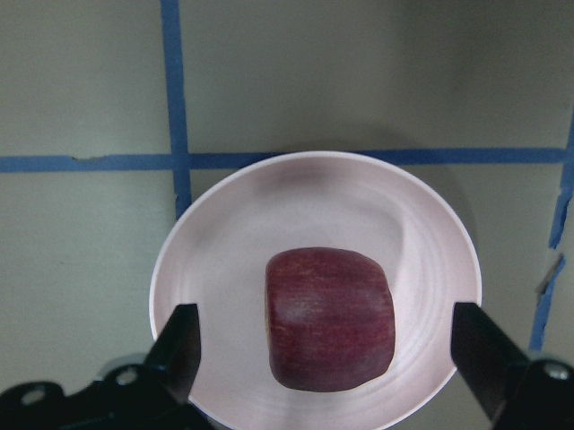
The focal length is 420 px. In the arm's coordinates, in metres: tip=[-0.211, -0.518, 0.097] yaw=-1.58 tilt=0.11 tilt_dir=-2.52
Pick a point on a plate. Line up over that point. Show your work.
Plate: at (345, 201)
Going straight down, the gripper lands at: (310, 251)
Error right in the picture ≈ 0.024 m
Error up in the picture ≈ 0.017 m
Picture right, in the arm's axes = (cos(yaw), sin(yaw)) = (cos(-1.58), sin(-1.58)) = (-0.009, -1.000)
Picture up, in the arm's axes = (-sin(yaw), cos(yaw)) = (1.000, -0.009)
Move = error right · picture right + error up · picture up = 0.024 · (-0.009, -1.000) + 0.017 · (1.000, -0.009) = (0.017, -0.024) m
New position = tip + move = (-0.211, -0.518) + (0.017, -0.024) = (-0.194, -0.542) m
Length of the move = √(0.017² + (-0.024)²) = 0.029 m
Already lined up (within 0.02 m)? 0.029 ≥ 0.02, so no
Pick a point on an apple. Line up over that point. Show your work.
Apple: at (329, 313)
Going straight down, the gripper lands at: (310, 251)
Error right in the picture ≈ 0.006 m
Error up in the picture ≈ -0.019 m
Picture right, in the arm's axes = (cos(yaw), sin(yaw)) = (cos(-1.58), sin(-1.58)) = (-0.009, -1.000)
Picture up, in the arm's axes = (-sin(yaw), cos(yaw)) = (1.000, -0.009)
Move = error right · picture right + error up · picture up = 0.006 · (-0.009, -1.000) + (-0.019) · (1.000, -0.009) = (-0.019, -0.006) m
New position = tip + move = (-0.211, -0.518) + (-0.019, -0.006) = (-0.230, -0.524) m
Length of the move = √((-0.019)² + (-0.006)²) = 0.01992 m
Already lined up (within 0.02 m)? 0.01992 < 0.02, so yes
